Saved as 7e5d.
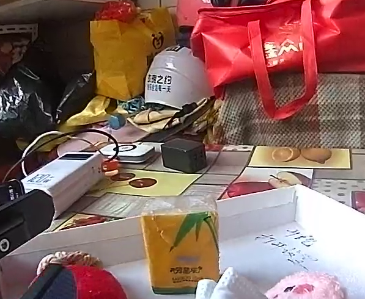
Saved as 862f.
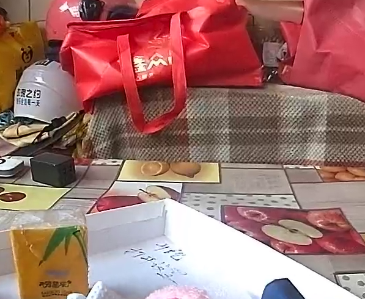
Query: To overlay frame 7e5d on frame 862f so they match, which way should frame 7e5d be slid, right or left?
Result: Left.
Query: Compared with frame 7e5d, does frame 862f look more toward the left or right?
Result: Right.
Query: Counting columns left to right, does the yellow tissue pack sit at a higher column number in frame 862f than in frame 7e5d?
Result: No.
